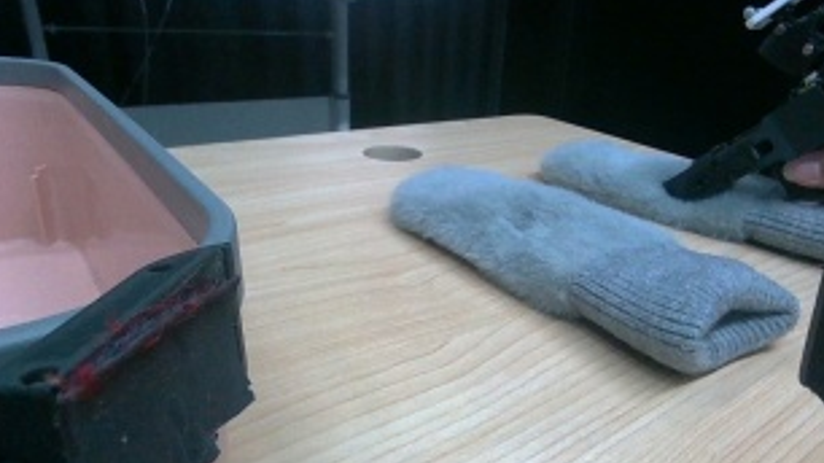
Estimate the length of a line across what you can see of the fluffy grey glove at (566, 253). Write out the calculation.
Real size ≈ 20.6 cm
Endpoints: (405, 183), (768, 342)
Apparent size = √((768 − 405)² + (342 − 183)²) = 396 px
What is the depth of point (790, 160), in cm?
34.6
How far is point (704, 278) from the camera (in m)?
0.23
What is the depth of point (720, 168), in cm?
36.2
